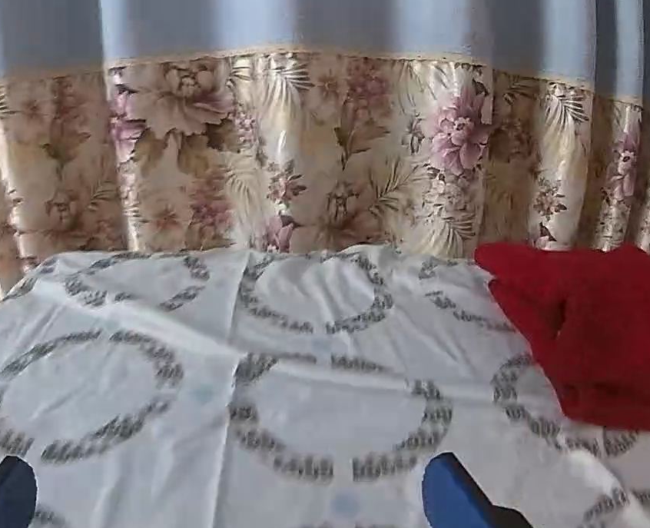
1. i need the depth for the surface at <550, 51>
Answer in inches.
23.6 inches
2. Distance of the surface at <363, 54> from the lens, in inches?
25.0 inches
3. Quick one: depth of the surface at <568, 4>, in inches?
21.5 inches
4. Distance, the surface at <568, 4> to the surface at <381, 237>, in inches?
19.1 inches
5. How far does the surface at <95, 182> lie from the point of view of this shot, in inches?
29.1 inches
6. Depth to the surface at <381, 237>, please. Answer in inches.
29.9 inches
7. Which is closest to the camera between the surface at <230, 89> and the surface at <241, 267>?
The surface at <241, 267>
